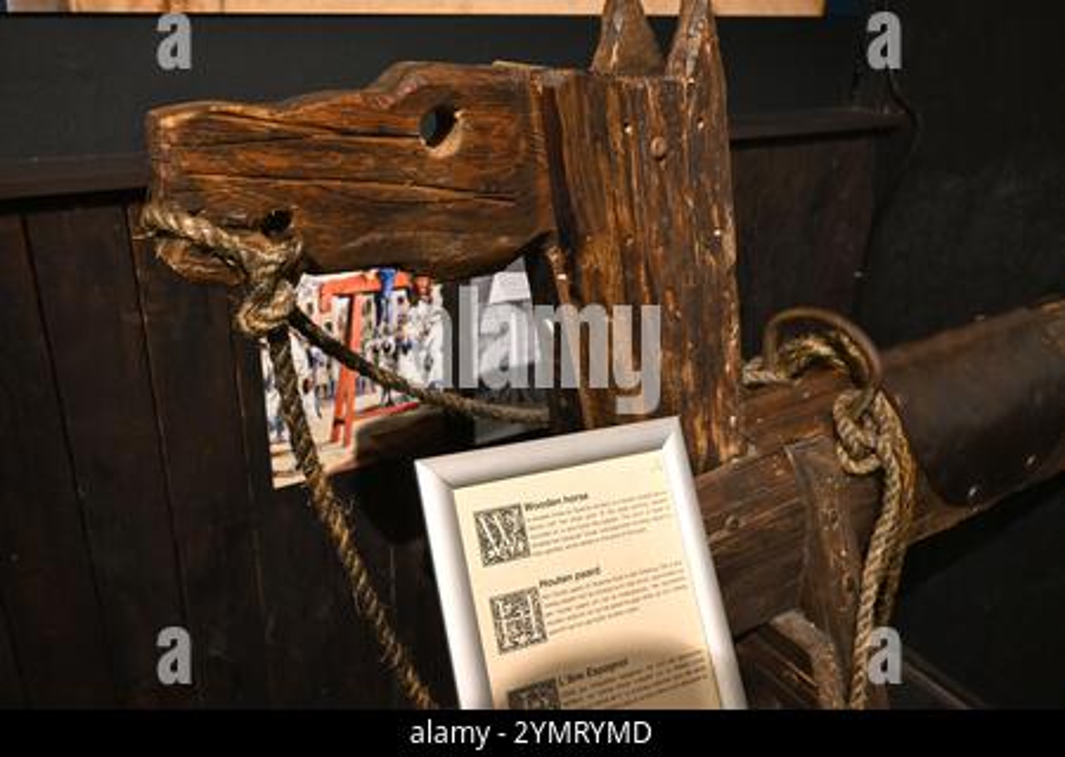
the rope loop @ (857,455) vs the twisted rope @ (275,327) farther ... the rope loop
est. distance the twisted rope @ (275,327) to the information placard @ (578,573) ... 0.359 metres
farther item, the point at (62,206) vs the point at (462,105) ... the point at (62,206)
